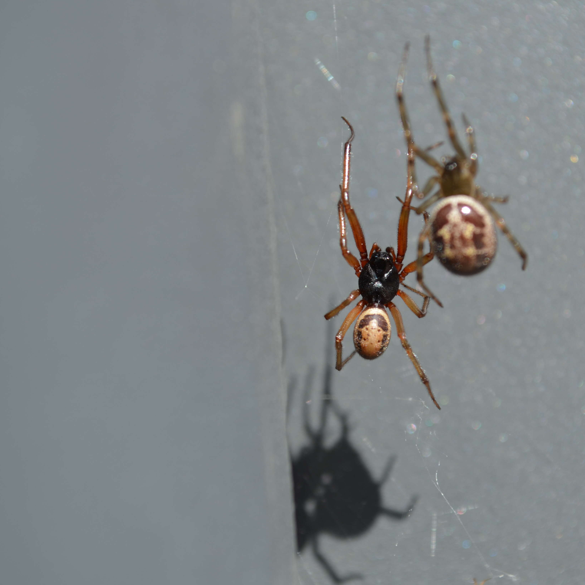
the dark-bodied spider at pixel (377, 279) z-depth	4 cm
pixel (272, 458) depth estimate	6 cm
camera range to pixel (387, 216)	5 cm
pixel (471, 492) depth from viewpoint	5 cm
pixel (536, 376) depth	5 cm
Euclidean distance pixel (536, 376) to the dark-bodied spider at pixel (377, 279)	2 cm
